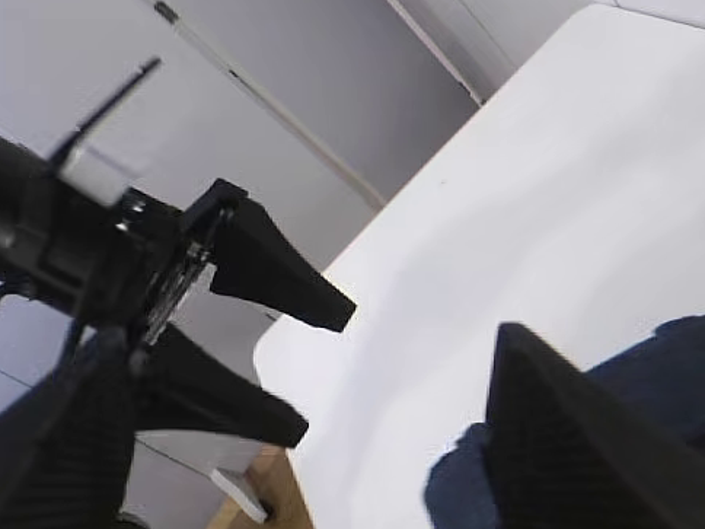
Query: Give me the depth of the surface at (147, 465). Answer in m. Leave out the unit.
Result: 1.89
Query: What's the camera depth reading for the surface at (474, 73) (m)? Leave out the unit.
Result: 1.63
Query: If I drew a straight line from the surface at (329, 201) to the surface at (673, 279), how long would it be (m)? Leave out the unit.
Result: 1.04
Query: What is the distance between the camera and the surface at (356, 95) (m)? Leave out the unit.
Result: 1.58
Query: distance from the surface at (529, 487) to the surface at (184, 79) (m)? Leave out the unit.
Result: 1.36
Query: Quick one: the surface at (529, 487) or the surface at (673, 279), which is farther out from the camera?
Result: surface at (673, 279)
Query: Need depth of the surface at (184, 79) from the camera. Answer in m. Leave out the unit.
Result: 1.36
